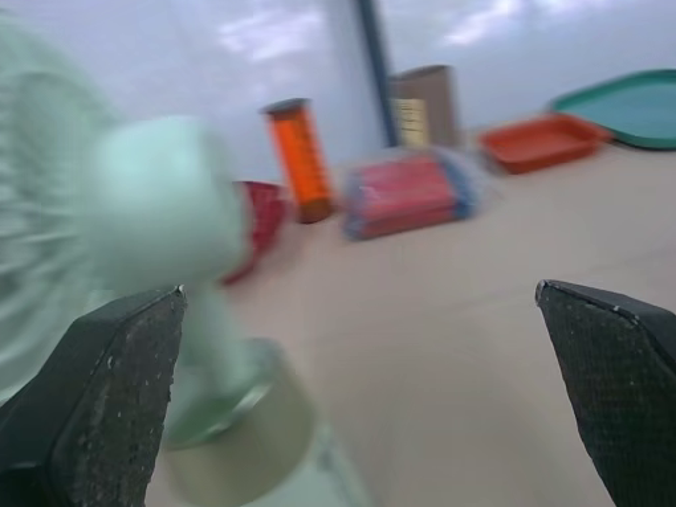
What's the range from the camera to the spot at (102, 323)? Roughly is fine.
~7 cm

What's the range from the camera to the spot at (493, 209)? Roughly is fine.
~44 cm

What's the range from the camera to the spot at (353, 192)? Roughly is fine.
~53 cm

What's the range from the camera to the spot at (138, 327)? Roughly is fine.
~8 cm

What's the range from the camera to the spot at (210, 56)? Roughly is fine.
~78 cm

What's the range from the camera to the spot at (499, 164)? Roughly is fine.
~51 cm

